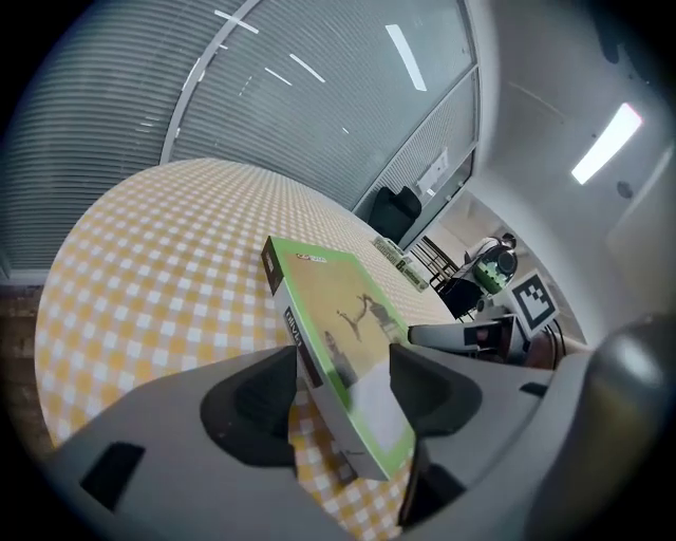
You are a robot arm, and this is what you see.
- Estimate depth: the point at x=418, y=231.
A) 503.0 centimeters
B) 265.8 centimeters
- B
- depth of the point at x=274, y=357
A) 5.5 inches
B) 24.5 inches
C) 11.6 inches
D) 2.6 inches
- D
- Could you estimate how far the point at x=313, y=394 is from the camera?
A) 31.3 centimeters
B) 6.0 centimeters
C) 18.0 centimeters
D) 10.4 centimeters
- D
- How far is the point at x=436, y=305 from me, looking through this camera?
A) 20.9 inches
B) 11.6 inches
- A
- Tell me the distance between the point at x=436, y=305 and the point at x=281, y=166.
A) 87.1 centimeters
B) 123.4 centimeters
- A
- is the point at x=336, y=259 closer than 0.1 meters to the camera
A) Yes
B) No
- B
